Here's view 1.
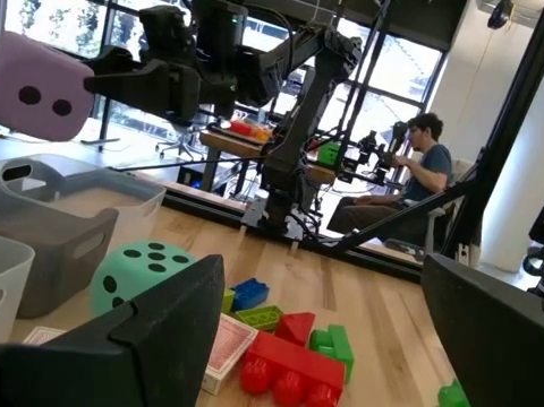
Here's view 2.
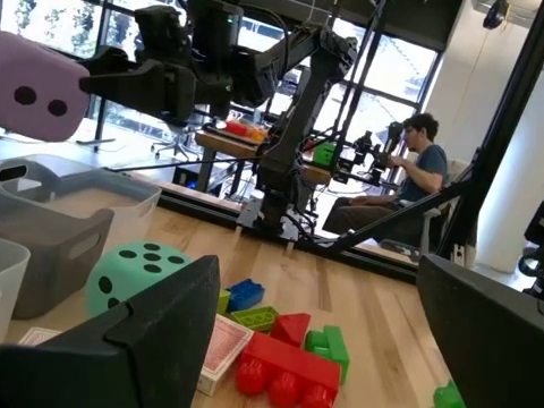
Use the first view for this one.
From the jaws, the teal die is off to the left as seen in the photo.
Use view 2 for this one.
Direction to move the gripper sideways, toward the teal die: left.
